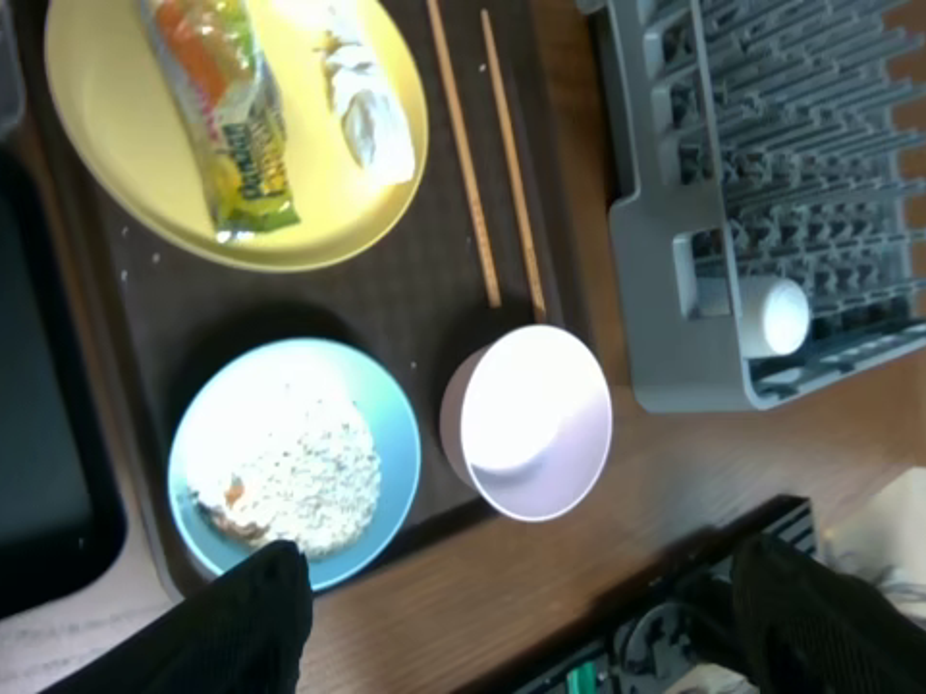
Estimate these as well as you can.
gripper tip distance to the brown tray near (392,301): 30 cm.
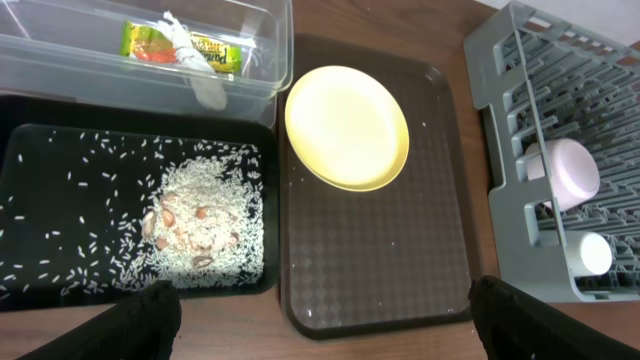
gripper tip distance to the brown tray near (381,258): 34 cm.
